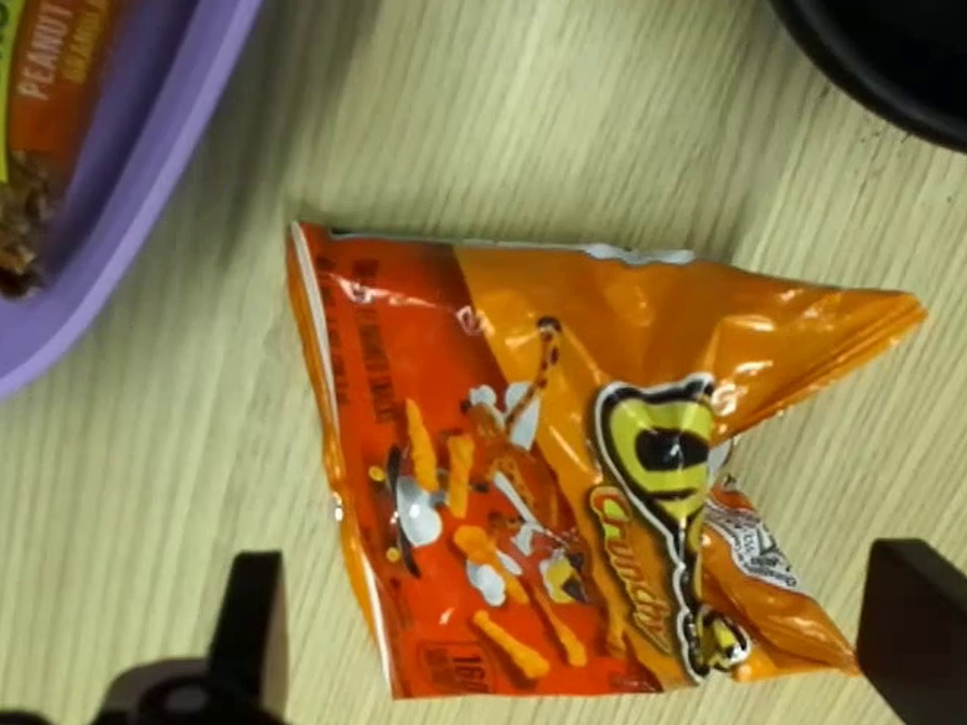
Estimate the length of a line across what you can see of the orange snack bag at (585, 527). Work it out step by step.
Actual size: about 9.9 cm
Opposite edges: (573, 693), (608, 248)
Size in the image = sqrt((608 - 573)^2 + (693 - 248)^2) = 446 px
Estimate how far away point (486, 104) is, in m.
0.222
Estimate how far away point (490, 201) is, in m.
0.231
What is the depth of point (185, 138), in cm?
19.1
